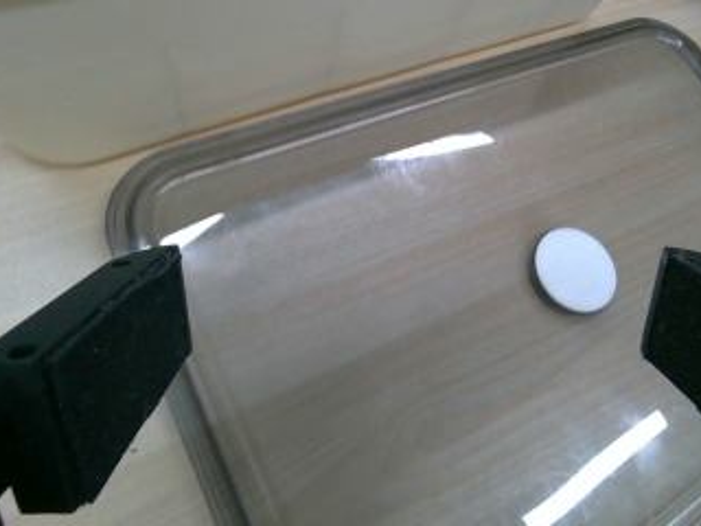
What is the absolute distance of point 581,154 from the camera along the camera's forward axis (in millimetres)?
209

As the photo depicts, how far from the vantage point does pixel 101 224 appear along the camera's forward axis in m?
0.168

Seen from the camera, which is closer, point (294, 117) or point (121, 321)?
point (121, 321)

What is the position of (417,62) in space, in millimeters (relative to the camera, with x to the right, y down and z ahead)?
(29, -87, 205)

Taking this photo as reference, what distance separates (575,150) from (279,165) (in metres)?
0.132

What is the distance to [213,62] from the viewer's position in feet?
0.495

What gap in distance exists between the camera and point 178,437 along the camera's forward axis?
0.488 feet

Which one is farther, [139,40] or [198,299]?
[198,299]

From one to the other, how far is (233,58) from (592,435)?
7.01 inches

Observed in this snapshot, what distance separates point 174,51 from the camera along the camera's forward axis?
140mm

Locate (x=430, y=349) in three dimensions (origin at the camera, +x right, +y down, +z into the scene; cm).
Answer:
(2.9, 3.1, 16.8)

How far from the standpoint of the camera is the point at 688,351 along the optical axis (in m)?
0.077

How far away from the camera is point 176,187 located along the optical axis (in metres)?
0.176

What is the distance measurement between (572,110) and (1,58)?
21.4cm

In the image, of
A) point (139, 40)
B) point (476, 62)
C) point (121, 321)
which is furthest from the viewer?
point (476, 62)

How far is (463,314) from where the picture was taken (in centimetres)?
17.4

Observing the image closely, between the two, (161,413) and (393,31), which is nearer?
(161,413)

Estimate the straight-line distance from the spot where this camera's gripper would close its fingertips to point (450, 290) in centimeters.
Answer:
7.0

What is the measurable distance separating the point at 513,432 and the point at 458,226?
7.9 centimetres

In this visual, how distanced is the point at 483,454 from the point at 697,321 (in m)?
0.101

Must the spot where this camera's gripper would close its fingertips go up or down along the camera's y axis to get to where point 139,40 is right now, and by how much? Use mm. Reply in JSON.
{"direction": "up", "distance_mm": 62}

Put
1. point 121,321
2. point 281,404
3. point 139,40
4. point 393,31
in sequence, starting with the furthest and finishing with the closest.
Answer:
point 393,31 > point 281,404 > point 139,40 > point 121,321

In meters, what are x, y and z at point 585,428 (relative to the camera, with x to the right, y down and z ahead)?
(0.085, 0.060, 0.166)

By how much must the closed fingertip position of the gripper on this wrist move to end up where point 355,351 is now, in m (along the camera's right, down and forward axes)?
(-0.015, 0.029, 0.054)

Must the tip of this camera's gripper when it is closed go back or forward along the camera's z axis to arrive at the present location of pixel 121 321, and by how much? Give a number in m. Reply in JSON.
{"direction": "back", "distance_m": 0.036}

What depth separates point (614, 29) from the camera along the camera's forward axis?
0.792 feet

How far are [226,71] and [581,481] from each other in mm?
183
